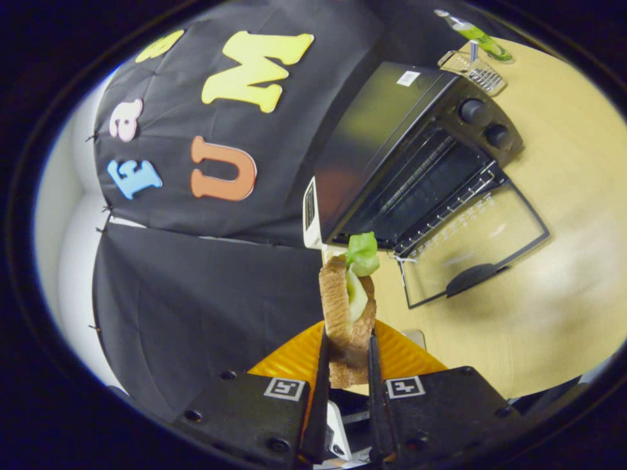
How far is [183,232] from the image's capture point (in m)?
0.927

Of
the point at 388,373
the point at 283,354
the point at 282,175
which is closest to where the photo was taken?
the point at 388,373

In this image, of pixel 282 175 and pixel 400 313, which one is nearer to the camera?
pixel 400 313

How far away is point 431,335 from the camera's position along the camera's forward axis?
0.291m

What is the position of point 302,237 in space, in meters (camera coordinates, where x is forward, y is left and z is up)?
(0.993, 0.051, -0.016)

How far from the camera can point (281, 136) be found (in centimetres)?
59.6

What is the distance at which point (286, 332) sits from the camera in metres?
0.912

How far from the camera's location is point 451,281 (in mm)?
290

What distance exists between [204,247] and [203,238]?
5.3 centimetres

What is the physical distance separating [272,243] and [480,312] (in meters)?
0.922

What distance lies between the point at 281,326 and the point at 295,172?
0.781 m

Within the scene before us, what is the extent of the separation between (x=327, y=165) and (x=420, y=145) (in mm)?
222

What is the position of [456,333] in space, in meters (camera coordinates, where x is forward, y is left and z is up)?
(0.245, -0.225, -0.188)

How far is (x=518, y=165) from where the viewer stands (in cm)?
18.4

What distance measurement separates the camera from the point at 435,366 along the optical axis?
0.066 metres

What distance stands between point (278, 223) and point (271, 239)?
0.127 m

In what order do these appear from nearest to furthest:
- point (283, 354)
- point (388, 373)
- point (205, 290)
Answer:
point (388, 373) → point (283, 354) → point (205, 290)

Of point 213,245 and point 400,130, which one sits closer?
point 400,130

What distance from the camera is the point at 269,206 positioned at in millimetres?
831

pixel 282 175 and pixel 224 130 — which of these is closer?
pixel 224 130

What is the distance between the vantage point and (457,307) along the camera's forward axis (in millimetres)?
265

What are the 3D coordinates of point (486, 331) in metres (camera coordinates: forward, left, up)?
(0.196, -0.245, -0.166)

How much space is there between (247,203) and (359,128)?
0.626m
